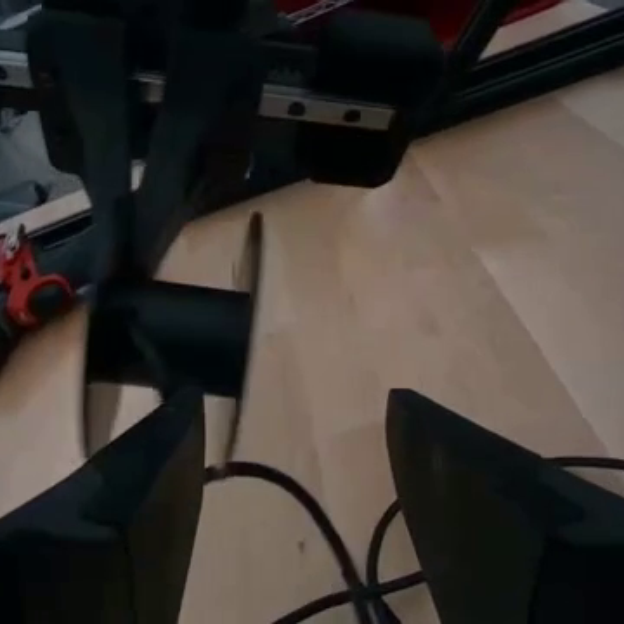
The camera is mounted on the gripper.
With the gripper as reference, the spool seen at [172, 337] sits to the left.
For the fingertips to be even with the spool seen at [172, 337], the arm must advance one inch.
